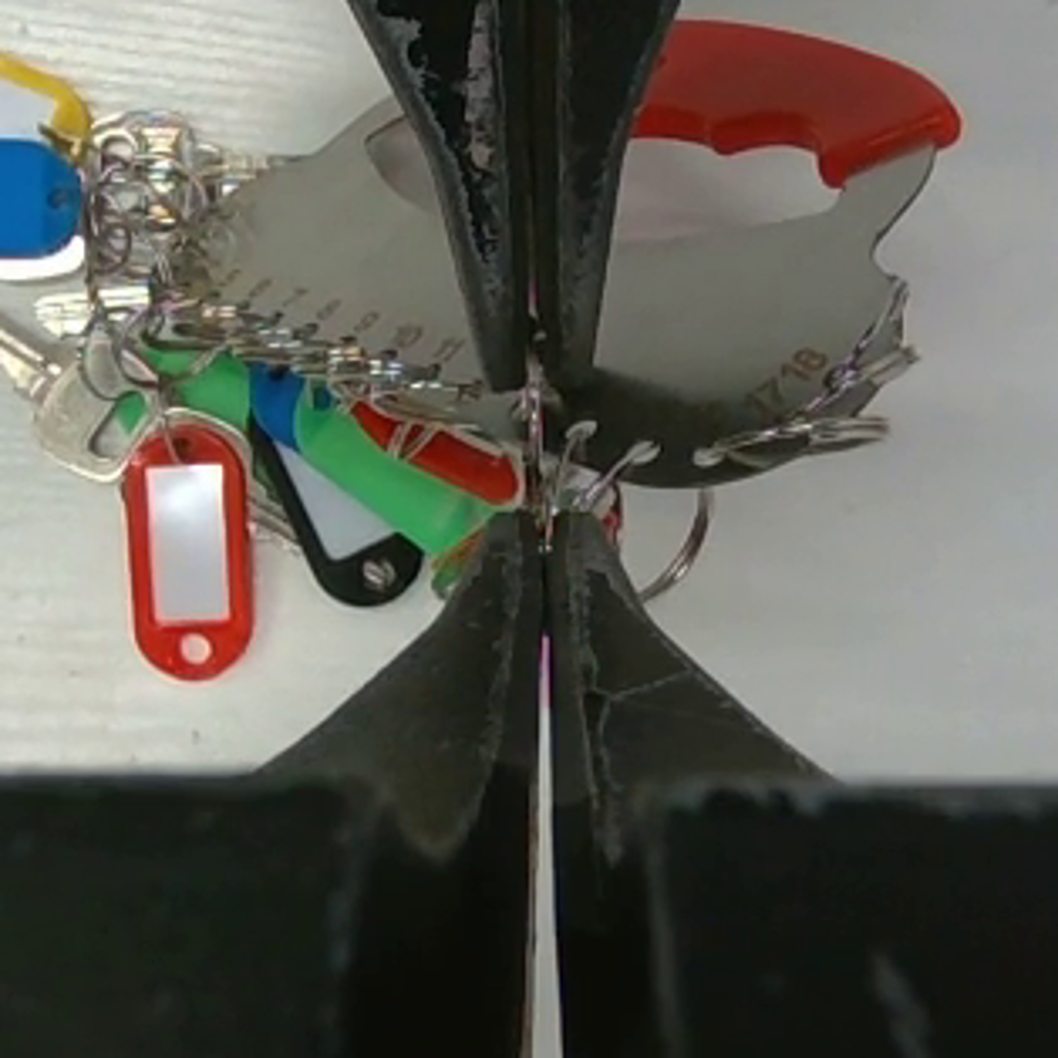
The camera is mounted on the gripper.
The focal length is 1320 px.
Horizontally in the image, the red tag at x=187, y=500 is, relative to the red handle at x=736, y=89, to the left.
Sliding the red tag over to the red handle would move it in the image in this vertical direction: up.
